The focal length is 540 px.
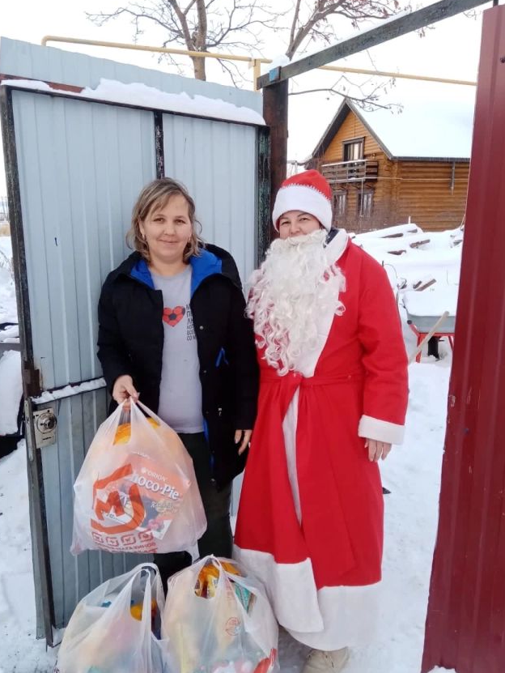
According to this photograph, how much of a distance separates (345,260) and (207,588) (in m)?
1.33

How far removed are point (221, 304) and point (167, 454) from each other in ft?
2.00

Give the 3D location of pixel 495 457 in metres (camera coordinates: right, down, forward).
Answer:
(0.77, 0.38, 1.72)

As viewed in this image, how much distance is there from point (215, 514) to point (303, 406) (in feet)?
2.34

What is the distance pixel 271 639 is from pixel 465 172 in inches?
909

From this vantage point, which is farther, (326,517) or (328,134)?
(328,134)

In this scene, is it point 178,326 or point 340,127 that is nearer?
point 178,326

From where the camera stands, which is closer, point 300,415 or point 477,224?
point 477,224

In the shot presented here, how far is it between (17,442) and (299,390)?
300 cm

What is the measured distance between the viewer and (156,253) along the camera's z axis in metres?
2.12

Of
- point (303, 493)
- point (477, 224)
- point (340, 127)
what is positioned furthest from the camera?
point (340, 127)

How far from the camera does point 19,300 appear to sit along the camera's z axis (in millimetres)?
2042

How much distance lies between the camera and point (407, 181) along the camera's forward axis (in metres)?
21.4

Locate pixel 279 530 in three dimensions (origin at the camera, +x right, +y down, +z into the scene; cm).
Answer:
(10, 75, 208)

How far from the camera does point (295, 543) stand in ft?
6.77

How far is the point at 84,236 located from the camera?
2.20 meters

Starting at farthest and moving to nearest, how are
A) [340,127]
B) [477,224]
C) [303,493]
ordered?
[340,127] > [303,493] > [477,224]

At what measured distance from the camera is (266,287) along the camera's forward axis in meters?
2.17

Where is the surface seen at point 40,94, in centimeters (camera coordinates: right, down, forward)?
(-79, -90, 198)

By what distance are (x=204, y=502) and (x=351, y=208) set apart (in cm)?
2261

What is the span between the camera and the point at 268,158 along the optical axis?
2.94 meters

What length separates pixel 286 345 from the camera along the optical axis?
209cm

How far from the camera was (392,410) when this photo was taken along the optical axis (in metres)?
1.99
